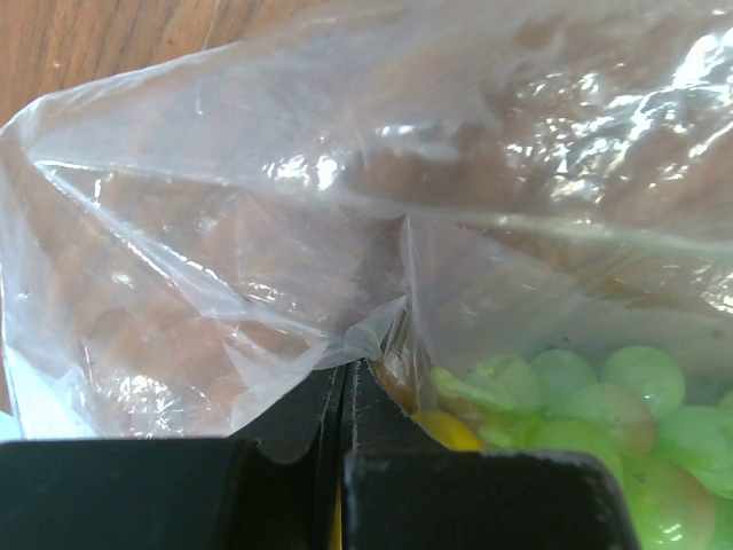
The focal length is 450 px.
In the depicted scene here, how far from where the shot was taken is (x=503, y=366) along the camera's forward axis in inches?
4.21

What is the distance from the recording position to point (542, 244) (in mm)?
93

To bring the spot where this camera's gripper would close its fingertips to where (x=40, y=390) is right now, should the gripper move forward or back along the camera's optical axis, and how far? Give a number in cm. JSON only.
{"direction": "forward", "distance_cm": 2.0}

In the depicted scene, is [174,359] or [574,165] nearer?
[574,165]

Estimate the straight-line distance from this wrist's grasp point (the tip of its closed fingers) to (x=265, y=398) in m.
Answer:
0.031

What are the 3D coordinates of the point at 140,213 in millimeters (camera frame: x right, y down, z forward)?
(-64, -18, 122)

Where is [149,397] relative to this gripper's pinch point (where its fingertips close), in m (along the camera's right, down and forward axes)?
(-0.069, 0.016, 0.005)

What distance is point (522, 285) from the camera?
3.88 inches

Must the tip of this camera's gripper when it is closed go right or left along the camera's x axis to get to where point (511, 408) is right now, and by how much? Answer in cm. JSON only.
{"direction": "right", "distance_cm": 4.1}

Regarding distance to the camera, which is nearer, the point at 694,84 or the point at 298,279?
the point at 694,84

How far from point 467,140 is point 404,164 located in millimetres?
14

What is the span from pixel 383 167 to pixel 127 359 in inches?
4.50

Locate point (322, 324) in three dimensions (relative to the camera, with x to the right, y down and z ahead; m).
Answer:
(-0.014, 0.012, 0.121)

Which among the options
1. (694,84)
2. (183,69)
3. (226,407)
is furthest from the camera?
(226,407)

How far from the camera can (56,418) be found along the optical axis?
0.558ft

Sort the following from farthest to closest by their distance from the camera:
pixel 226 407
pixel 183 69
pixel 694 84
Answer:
pixel 226 407 → pixel 183 69 → pixel 694 84

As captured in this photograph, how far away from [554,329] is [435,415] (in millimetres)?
36

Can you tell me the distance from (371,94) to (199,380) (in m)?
0.103

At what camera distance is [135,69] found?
100mm

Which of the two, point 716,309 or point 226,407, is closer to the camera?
point 716,309

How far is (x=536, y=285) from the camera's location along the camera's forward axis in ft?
0.321

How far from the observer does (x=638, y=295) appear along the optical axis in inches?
3.66

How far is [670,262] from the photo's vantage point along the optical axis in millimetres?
89

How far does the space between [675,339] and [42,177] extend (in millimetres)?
166

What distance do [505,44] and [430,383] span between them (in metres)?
0.077

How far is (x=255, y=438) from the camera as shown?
0.074 meters

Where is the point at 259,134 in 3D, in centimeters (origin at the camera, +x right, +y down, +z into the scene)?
(-2.6, -3.3, 10.1)
